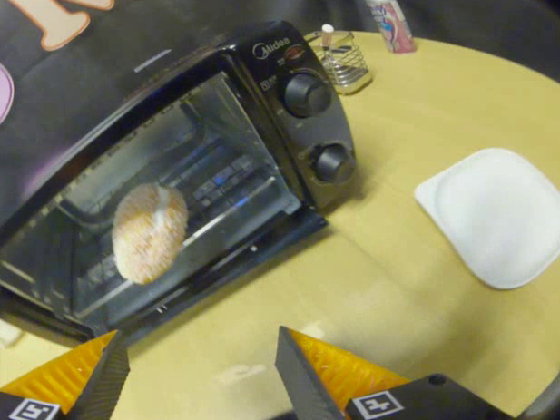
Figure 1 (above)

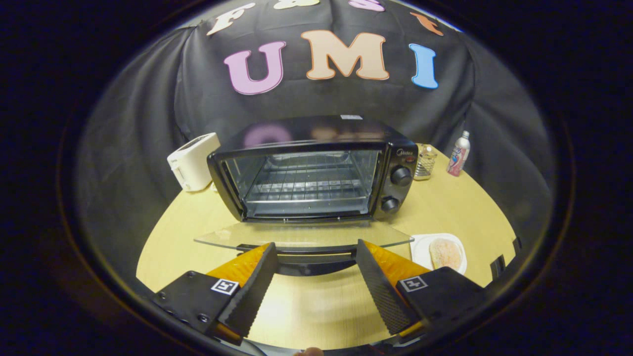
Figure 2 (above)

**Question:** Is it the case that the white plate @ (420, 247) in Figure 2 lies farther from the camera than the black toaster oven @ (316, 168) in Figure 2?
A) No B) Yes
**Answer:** A)

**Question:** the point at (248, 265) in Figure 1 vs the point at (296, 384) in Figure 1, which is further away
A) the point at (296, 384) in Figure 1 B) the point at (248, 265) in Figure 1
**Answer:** B)

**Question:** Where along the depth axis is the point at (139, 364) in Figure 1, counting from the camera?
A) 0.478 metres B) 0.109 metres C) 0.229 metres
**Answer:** C)

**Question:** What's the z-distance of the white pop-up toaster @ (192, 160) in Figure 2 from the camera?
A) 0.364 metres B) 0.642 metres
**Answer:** A)

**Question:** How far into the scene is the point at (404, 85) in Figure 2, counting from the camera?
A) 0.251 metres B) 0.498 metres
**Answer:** B)

